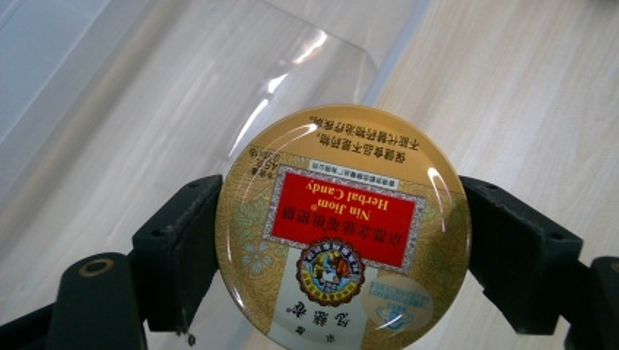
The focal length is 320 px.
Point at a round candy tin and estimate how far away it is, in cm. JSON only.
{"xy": [342, 234], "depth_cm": 8.1}
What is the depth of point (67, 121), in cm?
24.4
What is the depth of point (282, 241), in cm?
8.1
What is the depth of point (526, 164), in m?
0.239
